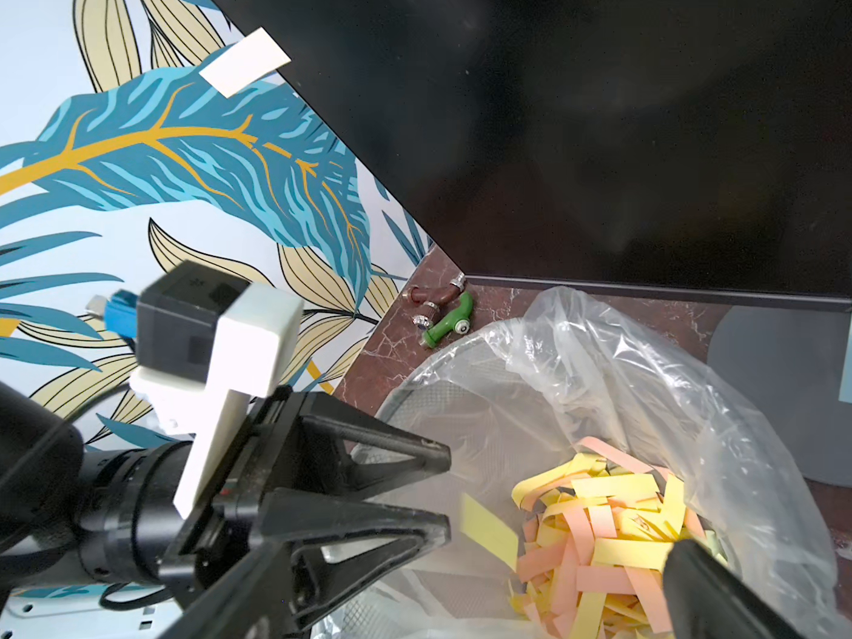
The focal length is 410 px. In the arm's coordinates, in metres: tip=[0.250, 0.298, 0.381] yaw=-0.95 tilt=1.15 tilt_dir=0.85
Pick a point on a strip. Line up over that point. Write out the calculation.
Strip: at (592, 442)
Where the gripper would land: (649, 620)
Error right in the picture ≈ -0.014 m
Error up in the picture ≈ 0.113 m
Picture right, in the arm's axes = (cos(yaw), sin(yaw)) = (cos(-0.95), sin(-0.95)) = (0.582, -0.813)
Picture up, in the arm's axes = (-sin(yaw), cos(yaw)) = (0.813, 0.582)
Move = error right · picture right + error up · picture up = -0.014 · (0.582, -0.813) + 0.113 · (0.813, 0.582) = (0.084, 0.077) m
Goal = tip + move = (0.250, 0.298) + (0.084, 0.077) = (0.334, 0.375) m
Length of the move = √(0.084² + 0.077²) = 0.114 m
Already lined up (within 0.02 m)? 0.114 ≥ 0.02, so no
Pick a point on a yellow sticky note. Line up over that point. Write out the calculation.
Yellow sticky note: at (483, 528)
Where the gripper would land: (649, 620)
Error right in the picture ≈ -0.118 m
Error up in the picture ≈ 0.062 m
Picture right, in the arm's axes = (cos(yaw), sin(yaw)) = (cos(-0.95), sin(-0.95)) = (0.582, -0.813)
Picture up, in the arm's axes = (-sin(yaw), cos(yaw)) = (0.813, 0.582)
Move = error right · picture right + error up · picture up = -0.118 · (0.582, -0.813) + 0.062 · (0.813, 0.582) = (-0.018, 0.132) m
Goal = tip + move = (0.250, 0.298) + (-0.018, 0.132) = (0.232, 0.430) m
Length of the move = √((-0.018)² + 0.132²) = 0.133 m
Already lined up (within 0.02 m)? 0.133 ≥ 0.02, so no
